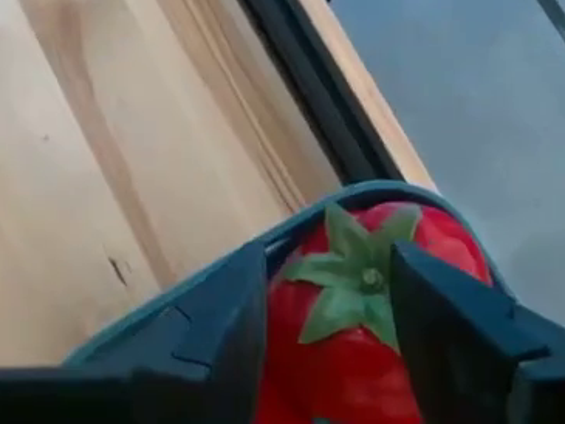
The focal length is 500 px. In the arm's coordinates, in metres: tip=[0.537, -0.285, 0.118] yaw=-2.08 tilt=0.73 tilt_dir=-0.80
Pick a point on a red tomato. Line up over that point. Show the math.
Red tomato: at (339, 375)
Spot straight below the gripper: (301, 278)
Offset right in the image: about 0.010 m
Offset up in the image: about -0.024 m
Image right, in the arm's axes = (cos(yaw), sin(yaw)) = (cos(-2.08), sin(-2.08)) = (-0.487, -0.873)
Image up, in the arm's axes = (-sin(yaw), cos(yaw)) = (0.873, -0.487)
Move = offset right * image right + offset up * image up = 0.010 * (-0.487, -0.873) + (-0.024) * (0.873, -0.487) = (-0.026, 0.003) m
Target = tip + move = (0.537, -0.285) + (-0.026, 0.003) = (0.511, -0.282) m
Distance to move = sqrt((-0.026)^2 + 0.003^2) = 0.026 m
Lined up before the move (within 0.02 m)? 0.026 >= 0.02, so no
